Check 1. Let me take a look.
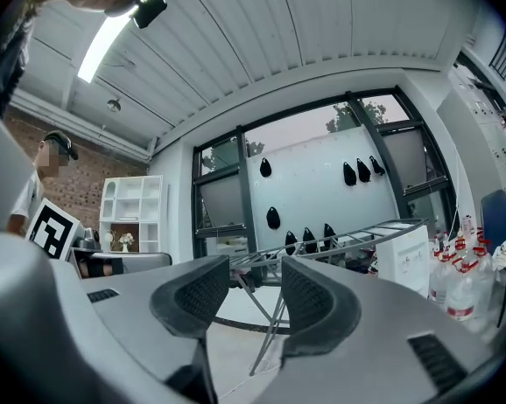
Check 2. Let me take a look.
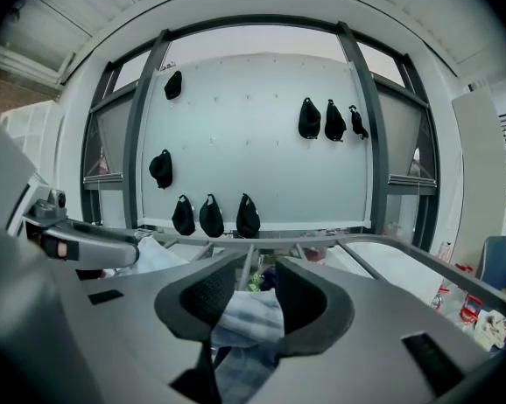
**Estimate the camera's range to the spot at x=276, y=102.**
67 cm

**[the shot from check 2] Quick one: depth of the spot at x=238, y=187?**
76 cm

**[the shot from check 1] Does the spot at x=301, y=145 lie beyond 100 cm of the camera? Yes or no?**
yes

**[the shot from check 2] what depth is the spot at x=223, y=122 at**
71 cm

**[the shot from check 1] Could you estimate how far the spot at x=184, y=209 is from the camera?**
177 cm

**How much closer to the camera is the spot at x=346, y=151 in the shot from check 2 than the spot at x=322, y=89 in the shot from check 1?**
55 cm

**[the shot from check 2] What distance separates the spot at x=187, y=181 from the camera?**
77 cm

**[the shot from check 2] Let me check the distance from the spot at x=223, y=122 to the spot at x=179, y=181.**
47 cm

